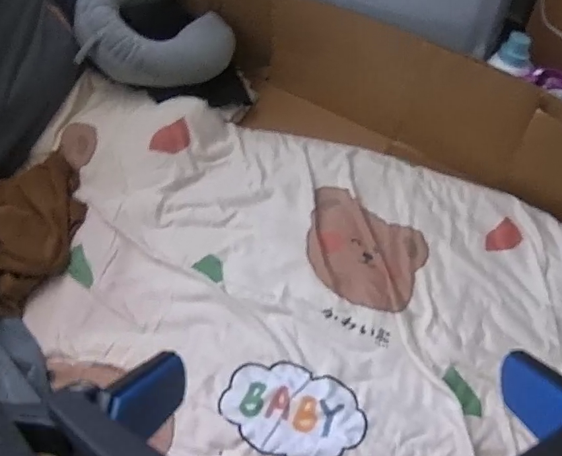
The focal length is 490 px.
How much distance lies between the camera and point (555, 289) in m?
0.64

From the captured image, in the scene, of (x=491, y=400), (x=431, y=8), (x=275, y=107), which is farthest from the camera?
(x=275, y=107)

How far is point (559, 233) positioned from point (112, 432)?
0.77m

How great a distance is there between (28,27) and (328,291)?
1.987 feet

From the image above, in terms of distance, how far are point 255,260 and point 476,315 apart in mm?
313

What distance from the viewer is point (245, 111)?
85.9 centimetres

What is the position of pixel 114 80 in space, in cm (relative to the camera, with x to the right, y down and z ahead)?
(-29.0, -25.0, 78.5)

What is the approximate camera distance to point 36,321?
59.3 centimetres

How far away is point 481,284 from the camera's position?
2.156 ft

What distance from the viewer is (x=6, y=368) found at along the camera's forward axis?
0.52m

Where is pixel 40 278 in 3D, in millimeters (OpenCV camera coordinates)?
(-328, 65, 609)

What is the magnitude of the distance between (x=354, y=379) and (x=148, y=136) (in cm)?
47.1

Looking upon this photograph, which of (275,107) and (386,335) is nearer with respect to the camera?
(386,335)

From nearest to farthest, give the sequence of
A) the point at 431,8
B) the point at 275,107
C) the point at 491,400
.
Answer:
the point at 491,400
the point at 431,8
the point at 275,107

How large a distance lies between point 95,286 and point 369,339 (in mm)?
369

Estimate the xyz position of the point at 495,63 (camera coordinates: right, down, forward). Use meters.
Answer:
(0.347, -0.276, 0.725)

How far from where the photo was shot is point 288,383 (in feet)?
1.88

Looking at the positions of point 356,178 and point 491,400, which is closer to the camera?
point 491,400

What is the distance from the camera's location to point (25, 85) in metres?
0.66

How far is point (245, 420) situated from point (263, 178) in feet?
1.20

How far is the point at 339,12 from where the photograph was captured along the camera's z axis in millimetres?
745

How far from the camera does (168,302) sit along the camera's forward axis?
0.63 metres
